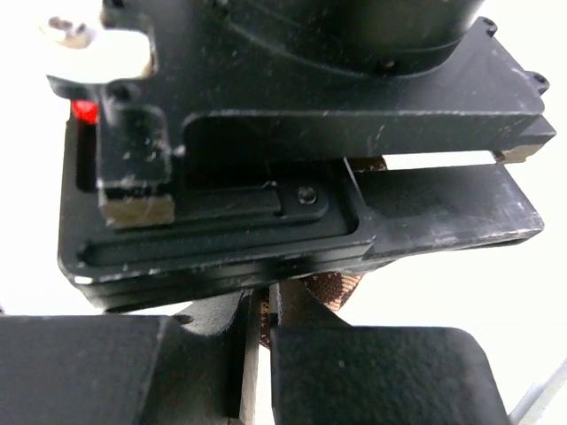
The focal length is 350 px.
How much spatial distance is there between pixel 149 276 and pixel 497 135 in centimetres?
6.7

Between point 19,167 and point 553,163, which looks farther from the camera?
point 553,163

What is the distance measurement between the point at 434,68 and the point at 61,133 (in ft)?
0.58

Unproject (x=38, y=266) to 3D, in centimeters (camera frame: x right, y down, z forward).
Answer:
(-12.1, 2.5, 17.0)

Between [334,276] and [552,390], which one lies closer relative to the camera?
[334,276]

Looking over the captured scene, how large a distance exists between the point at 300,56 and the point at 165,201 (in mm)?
30

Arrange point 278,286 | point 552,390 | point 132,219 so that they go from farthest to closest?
point 552,390, point 278,286, point 132,219

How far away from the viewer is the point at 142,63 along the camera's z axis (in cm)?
5.2

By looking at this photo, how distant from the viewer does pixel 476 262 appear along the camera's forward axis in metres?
0.20

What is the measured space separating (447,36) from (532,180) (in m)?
0.20

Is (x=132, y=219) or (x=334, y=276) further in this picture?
(x=334, y=276)

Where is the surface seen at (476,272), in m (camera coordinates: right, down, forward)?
(0.113, 0.034, 0.200)

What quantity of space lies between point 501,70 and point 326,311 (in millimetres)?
63

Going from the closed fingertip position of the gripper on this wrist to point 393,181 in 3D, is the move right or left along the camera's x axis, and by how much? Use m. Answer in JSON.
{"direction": "right", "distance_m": 0.031}

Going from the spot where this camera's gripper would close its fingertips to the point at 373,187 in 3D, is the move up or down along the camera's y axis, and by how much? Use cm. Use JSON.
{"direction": "up", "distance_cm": 2.4}

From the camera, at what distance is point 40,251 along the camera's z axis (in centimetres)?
17.0

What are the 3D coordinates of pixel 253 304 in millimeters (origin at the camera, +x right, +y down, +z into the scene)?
(-9, 28, 110)

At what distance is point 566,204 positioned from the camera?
0.21 metres

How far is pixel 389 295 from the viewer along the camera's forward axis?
193 mm

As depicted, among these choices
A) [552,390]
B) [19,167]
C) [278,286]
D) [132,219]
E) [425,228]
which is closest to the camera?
[132,219]

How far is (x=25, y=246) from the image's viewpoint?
16.9 cm

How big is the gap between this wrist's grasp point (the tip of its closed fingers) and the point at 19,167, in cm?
13.2

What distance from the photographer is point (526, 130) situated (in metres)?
0.07

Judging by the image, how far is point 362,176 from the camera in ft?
0.25

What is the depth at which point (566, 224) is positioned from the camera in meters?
0.21

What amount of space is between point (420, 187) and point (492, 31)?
0.126ft

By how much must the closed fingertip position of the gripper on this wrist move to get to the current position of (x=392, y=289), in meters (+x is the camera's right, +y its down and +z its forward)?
(0.067, 0.024, 0.044)
